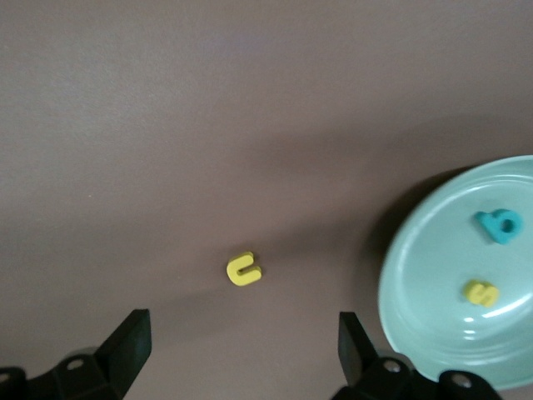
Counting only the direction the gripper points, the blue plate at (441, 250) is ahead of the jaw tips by 9 cm.
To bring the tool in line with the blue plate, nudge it right.
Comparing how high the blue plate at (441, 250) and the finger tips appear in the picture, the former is higher.
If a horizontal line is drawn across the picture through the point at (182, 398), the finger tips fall above it.
